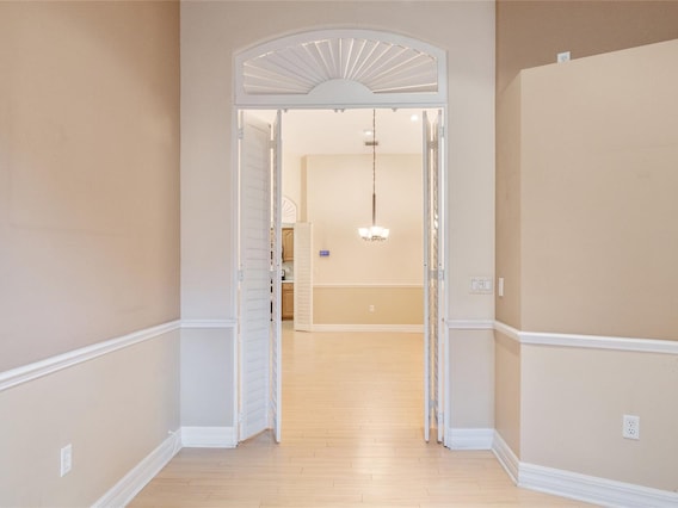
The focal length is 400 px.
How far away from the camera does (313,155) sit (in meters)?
8.09

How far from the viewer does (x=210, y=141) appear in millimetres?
3053

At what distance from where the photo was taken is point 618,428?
2215 millimetres

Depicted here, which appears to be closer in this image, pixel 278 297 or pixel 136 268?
pixel 136 268

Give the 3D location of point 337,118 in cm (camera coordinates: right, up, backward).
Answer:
(-2, 205, -609)

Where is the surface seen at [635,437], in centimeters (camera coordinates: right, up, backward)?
(164, -102, -217)

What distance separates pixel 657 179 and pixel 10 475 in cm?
330

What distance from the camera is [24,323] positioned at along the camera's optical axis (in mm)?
1671

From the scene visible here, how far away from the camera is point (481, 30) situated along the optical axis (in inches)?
115

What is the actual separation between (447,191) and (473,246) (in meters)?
0.45

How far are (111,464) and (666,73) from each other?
3.68m

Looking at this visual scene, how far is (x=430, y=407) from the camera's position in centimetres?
317

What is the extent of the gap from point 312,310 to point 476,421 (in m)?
5.37

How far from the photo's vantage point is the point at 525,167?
2450 mm

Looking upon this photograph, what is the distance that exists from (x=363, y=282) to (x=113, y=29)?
6348 mm

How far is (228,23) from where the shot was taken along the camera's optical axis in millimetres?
3036

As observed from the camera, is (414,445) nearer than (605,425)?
No

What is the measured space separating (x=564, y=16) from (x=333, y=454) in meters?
3.42

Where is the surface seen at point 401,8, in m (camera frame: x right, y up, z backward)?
(0.47, 1.81, -2.96)

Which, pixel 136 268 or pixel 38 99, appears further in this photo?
pixel 136 268

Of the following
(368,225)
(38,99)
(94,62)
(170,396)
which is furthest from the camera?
(368,225)

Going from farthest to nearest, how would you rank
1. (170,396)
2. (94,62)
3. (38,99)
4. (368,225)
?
(368,225) > (170,396) > (94,62) > (38,99)

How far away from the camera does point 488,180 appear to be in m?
2.92
